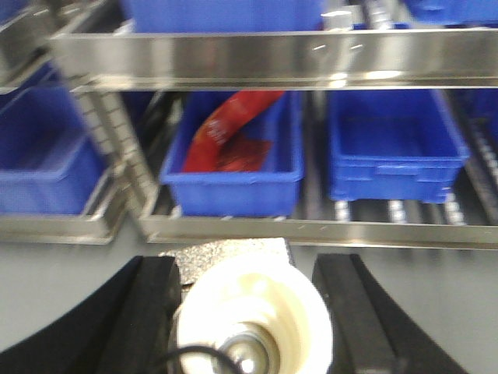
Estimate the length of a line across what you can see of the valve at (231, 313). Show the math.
True span ~ 4.0 cm
Opposite edges: (179, 313), (328, 313)
Apparent span = 328 - 179 = 149 px
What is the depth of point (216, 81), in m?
0.683
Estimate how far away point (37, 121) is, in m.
1.072
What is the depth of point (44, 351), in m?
0.073
